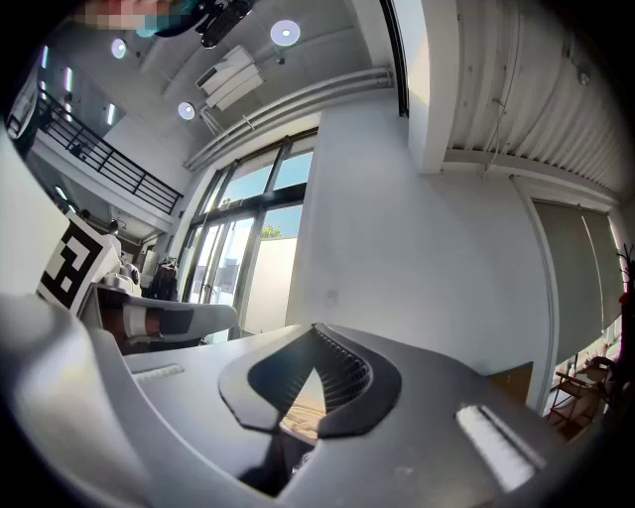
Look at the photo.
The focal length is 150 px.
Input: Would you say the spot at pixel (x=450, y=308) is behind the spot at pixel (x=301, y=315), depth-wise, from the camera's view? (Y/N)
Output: N
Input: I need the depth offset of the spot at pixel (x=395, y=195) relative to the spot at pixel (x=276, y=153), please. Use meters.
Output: Roughly -1.57 m
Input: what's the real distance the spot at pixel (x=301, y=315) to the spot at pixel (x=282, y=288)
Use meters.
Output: Roughly 0.54 m
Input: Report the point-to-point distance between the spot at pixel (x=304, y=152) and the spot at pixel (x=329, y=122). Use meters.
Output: Roughly 0.68 m
